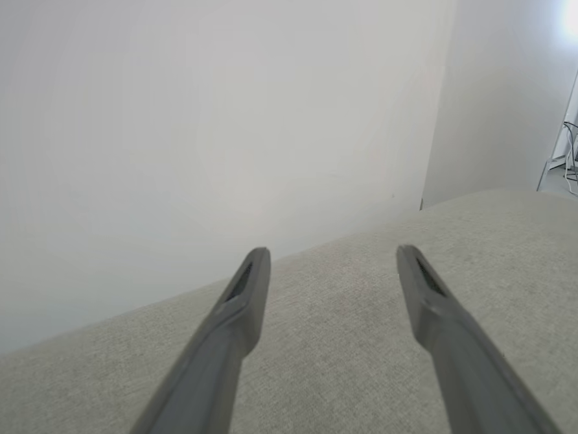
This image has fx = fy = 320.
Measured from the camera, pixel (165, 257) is 398 millimetres away.
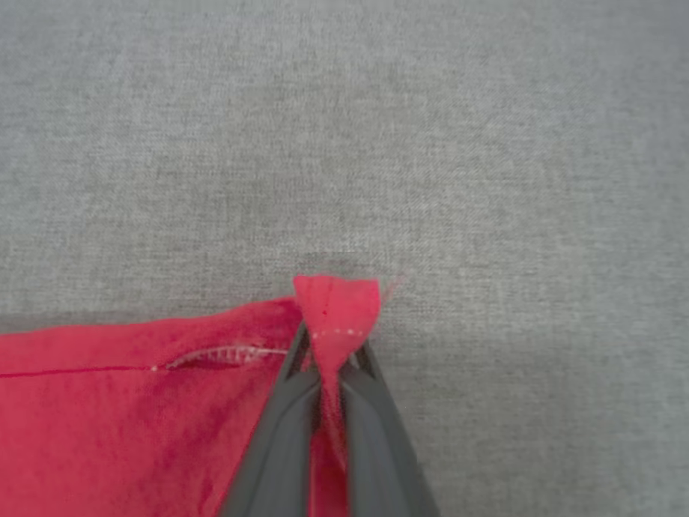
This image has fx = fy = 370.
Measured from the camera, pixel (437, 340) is 126 millimetres away.
